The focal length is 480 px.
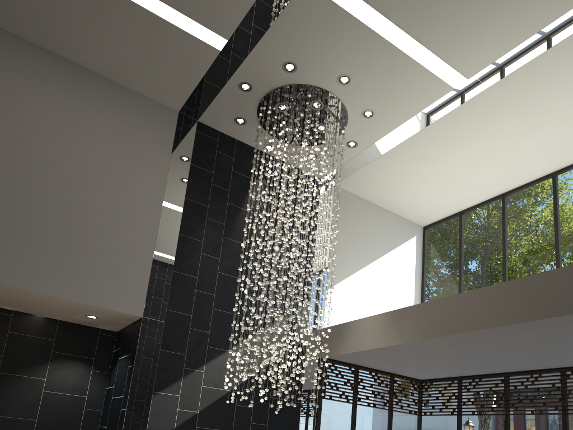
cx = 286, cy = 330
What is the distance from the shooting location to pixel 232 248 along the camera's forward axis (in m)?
7.23

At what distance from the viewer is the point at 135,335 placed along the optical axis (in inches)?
253

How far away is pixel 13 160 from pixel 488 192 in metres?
7.23

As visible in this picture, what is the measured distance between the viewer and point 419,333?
6.15 meters

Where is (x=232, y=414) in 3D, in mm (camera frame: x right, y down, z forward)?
(-763, 1172, 6815)

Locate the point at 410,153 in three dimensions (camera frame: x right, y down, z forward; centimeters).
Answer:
(193, -275, 750)

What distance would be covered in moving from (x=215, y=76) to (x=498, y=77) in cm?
355

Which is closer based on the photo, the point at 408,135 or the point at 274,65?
the point at 274,65

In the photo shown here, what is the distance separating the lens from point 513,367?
7.10 meters

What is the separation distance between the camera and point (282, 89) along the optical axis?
643cm

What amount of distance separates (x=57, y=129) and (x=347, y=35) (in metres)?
3.72

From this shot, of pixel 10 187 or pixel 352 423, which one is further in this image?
pixel 352 423

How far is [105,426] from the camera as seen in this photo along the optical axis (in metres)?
6.72

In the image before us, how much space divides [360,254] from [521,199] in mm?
2785

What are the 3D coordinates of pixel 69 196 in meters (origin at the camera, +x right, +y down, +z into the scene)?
(-2.71, -1.68, 6.04)

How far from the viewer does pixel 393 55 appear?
5.72 meters

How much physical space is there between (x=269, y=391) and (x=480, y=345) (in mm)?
3010

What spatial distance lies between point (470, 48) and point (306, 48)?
189 centimetres

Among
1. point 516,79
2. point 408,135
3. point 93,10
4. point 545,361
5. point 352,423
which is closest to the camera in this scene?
point 93,10

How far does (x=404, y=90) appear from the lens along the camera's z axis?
20.5ft

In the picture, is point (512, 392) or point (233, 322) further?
point (512, 392)

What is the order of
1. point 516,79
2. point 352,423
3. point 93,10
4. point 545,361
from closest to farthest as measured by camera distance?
point 93,10
point 516,79
point 545,361
point 352,423

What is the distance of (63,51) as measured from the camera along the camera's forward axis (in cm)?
617
